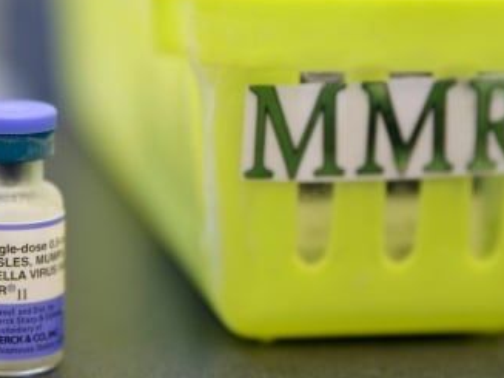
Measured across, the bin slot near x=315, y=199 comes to 0.2 inches.
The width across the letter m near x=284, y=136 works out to 0.6 inches.
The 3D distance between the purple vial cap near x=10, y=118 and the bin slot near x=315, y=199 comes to 2.2 inches.
